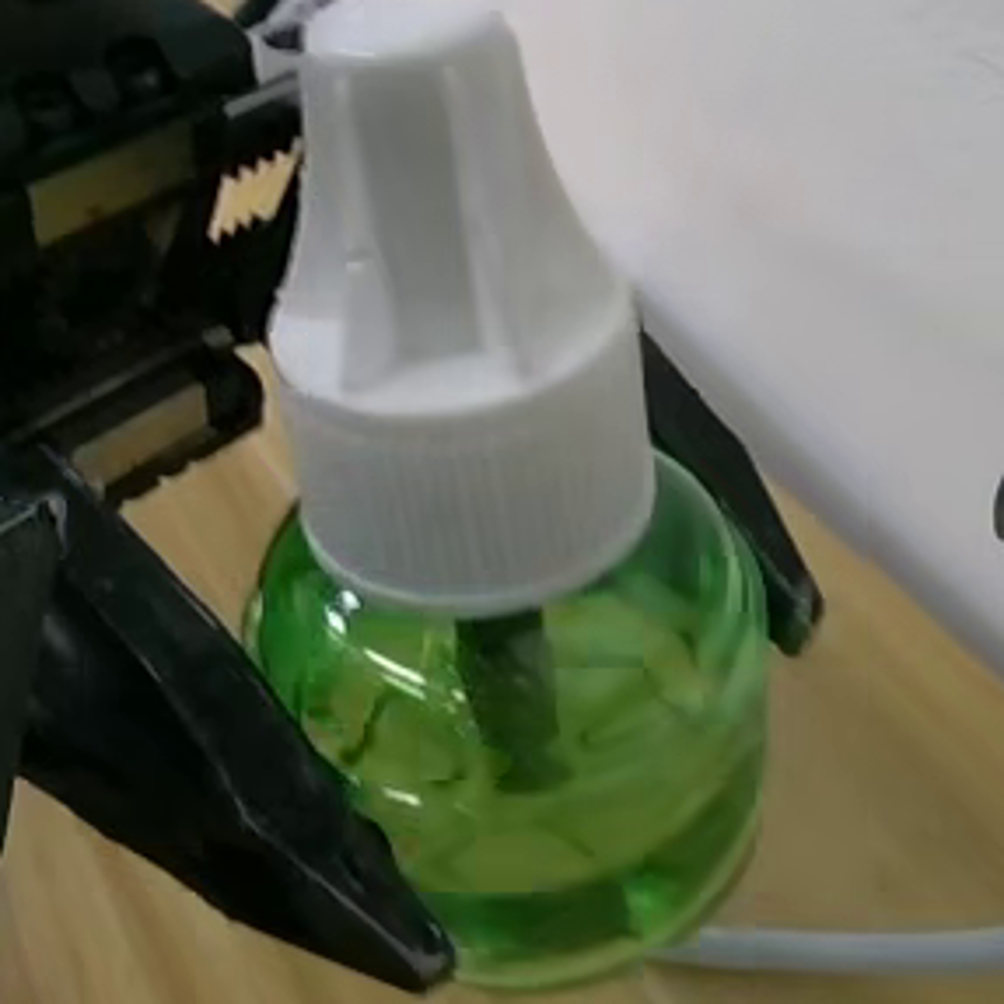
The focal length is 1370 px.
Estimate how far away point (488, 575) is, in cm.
10.7
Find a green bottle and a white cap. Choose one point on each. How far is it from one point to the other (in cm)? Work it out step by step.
Green bottle: at (508, 617), depth: about 11.0 cm
White cap: at (456, 327), depth: about 10.2 cm
Gap across the image: about 2.3 cm
Depth gap = 11.0 - 10.2 = 0.8 cm
Distance = sqrt(gap across the image^2 + depth gap^2) = sqrt(2.3^2 + 0.8^2) = 2.4 cm
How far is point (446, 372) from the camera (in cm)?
10.2
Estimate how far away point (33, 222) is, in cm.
14.0
